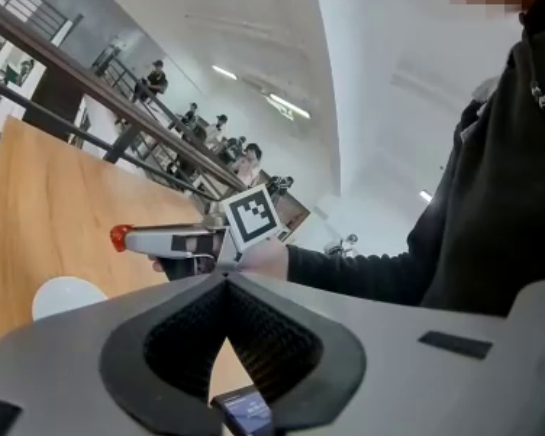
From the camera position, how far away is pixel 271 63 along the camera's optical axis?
317.9 centimetres

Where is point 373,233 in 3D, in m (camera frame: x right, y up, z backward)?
(1.730, -0.311, -3.797)

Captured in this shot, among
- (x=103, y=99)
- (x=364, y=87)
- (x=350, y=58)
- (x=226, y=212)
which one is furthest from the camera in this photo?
(x=364, y=87)

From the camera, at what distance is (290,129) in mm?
4309

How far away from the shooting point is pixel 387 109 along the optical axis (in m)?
2.58

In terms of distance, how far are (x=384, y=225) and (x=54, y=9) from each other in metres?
7.00

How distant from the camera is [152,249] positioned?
0.781ft

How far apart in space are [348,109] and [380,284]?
5.772 feet

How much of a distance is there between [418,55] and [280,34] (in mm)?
1809

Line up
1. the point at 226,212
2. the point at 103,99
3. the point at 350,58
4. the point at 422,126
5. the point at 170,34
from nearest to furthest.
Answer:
1. the point at 226,212
2. the point at 103,99
3. the point at 350,58
4. the point at 422,126
5. the point at 170,34

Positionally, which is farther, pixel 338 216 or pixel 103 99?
pixel 338 216

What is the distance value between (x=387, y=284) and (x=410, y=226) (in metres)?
3.96

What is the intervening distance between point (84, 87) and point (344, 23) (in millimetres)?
1342

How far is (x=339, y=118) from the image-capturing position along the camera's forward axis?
168.5 cm

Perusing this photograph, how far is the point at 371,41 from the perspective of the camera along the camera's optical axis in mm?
1262

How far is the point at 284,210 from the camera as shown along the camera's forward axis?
4264mm

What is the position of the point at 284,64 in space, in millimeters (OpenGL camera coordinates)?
(285, 2399, -2960)

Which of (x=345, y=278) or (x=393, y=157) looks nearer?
(x=345, y=278)

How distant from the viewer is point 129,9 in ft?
7.78

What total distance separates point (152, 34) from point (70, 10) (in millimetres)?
1786

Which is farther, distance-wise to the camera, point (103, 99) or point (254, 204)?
point (103, 99)

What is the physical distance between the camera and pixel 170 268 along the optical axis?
0.27 meters

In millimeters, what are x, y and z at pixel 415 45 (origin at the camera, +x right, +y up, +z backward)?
(1426, 1485, -1526)
